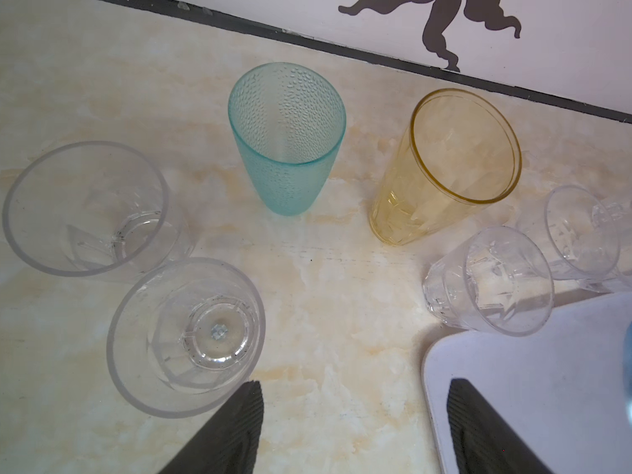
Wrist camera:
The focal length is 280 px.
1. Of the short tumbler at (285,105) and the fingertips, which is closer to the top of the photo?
the short tumbler at (285,105)
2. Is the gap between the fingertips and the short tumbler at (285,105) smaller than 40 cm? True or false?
true
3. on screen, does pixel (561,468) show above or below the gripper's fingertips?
below
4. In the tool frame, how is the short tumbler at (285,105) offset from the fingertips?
left: 5.1 cm, up: 7.7 cm, forward: 18.2 cm
